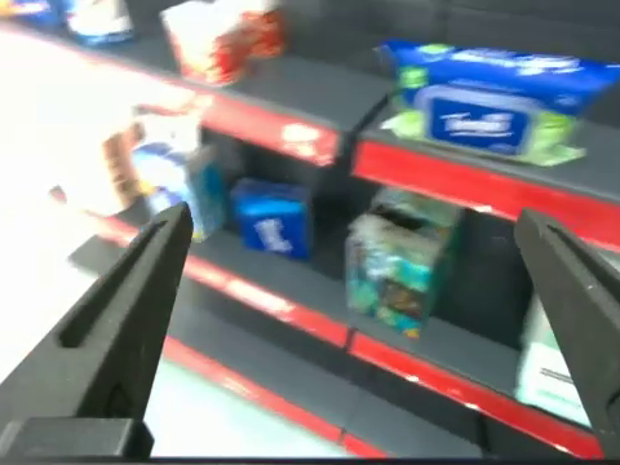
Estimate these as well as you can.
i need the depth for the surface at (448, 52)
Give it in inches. 14.2 inches.
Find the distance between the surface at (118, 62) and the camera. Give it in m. It's 0.569 metres away.
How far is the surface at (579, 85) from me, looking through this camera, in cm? Roughly 32.9 centimetres.
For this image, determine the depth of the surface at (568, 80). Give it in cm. I'd estimate 33.1 centimetres.
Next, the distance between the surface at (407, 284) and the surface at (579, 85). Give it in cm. Roughly 33.9 centimetres in a straight line.
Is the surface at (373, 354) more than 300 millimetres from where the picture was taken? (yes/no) Yes
